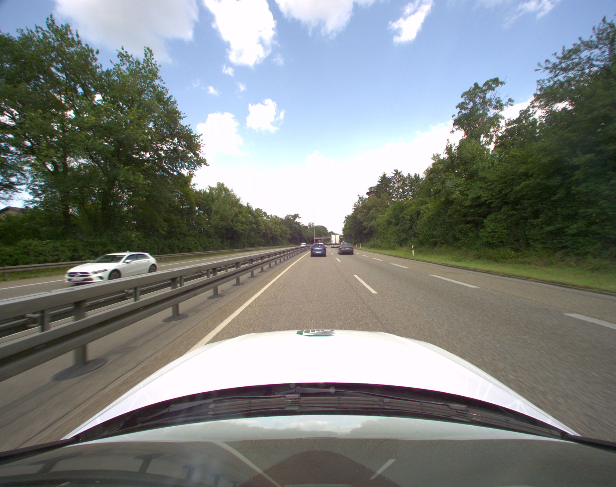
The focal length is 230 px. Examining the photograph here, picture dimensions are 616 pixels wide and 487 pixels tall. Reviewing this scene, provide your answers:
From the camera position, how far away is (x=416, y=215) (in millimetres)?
28439

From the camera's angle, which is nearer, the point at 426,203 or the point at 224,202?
the point at 426,203

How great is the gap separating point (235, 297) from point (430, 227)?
22.6 m

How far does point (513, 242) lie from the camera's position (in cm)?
1382

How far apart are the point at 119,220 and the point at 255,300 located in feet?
87.9

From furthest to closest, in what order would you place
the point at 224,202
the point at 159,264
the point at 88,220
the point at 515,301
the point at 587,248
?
1. the point at 224,202
2. the point at 88,220
3. the point at 159,264
4. the point at 587,248
5. the point at 515,301

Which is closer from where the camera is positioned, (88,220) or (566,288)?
(566,288)

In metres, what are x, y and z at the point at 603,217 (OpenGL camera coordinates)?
(11.93, 0.98, -9.46)

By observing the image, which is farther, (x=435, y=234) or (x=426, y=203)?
(x=426, y=203)

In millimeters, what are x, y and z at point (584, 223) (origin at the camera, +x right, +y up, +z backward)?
(11745, 785, -9960)

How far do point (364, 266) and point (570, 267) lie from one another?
9.13 meters

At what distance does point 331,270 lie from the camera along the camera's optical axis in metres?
12.7

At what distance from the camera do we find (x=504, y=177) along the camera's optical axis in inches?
593

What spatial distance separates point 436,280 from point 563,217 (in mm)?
7659

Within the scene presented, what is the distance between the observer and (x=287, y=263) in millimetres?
17897

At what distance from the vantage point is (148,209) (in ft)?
105

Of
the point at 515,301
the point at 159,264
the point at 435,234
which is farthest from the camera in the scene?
the point at 435,234

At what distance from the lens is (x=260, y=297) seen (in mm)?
6513

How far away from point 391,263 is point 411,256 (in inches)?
229

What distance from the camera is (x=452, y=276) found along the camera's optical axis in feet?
32.9

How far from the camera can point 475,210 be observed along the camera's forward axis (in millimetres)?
16656

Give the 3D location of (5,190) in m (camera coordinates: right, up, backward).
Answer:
(-26.05, 4.30, -19.58)

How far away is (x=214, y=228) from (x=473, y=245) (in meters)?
38.8
